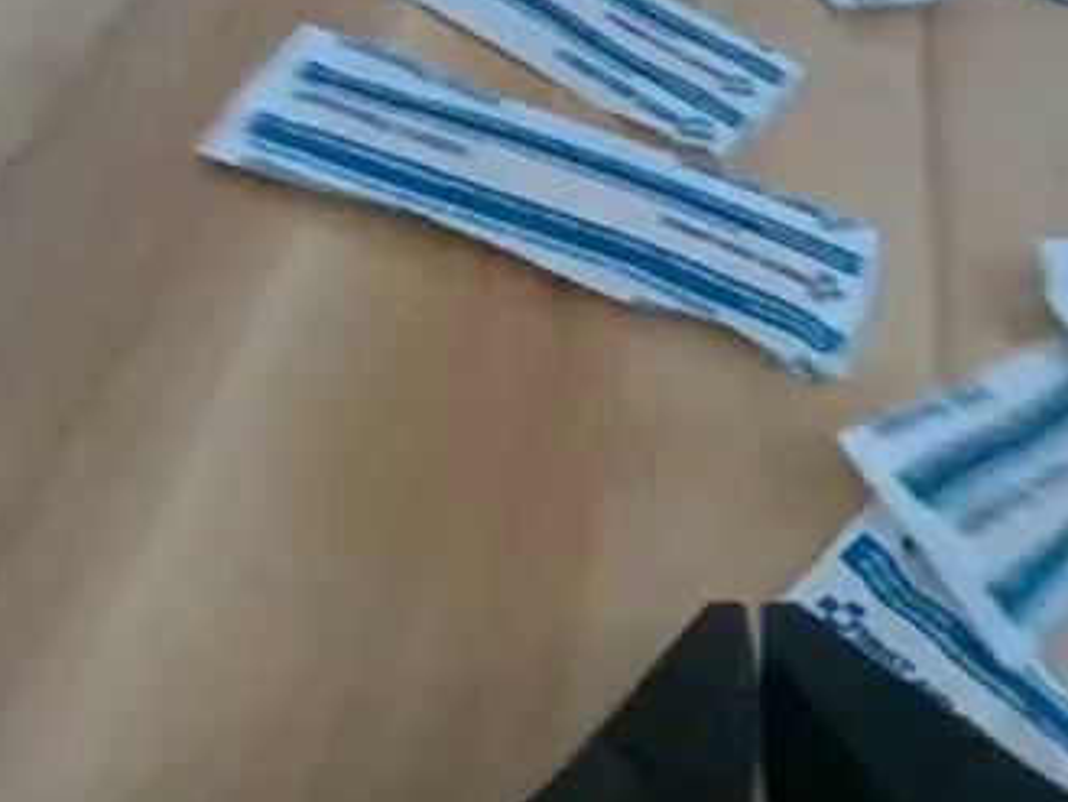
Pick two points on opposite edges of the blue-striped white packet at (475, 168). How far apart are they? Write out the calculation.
True span ≈ 9.0 cm
Edges: (247, 84), (866, 312)
Apparent span = √((866 − 247)² + (312 − 84)²) = 660 px
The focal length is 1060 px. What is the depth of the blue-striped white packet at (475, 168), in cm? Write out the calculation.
Depth = focal length × true span ÷ apparent span = 1060 × 9.0 ÷ 660 = 14.5 cm
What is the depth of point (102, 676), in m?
0.09
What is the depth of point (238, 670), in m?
0.10
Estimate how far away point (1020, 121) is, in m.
0.19
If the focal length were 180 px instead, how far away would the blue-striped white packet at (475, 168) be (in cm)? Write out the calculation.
Depth = focal length × true span ÷ apparent span = 180 × 9.0 ÷ 660 = 2.5 cm
